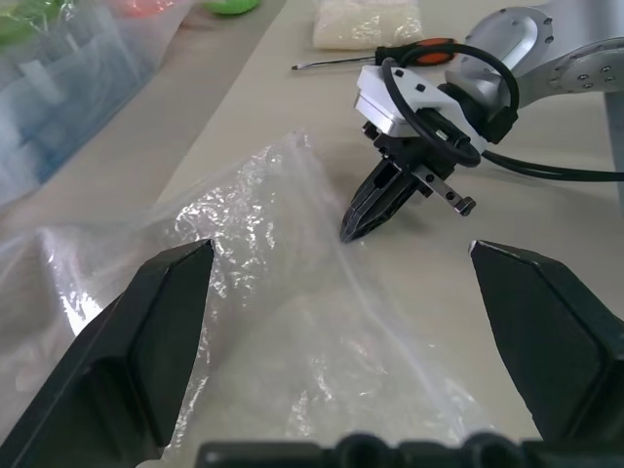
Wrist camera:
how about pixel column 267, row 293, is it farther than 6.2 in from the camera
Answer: yep
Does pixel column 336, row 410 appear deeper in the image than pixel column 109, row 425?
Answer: yep
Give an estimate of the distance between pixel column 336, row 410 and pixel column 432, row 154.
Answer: 6.6 in
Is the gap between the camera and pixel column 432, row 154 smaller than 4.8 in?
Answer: nope
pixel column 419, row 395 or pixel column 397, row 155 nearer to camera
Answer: pixel column 419, row 395
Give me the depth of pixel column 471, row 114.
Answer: 10.2 in
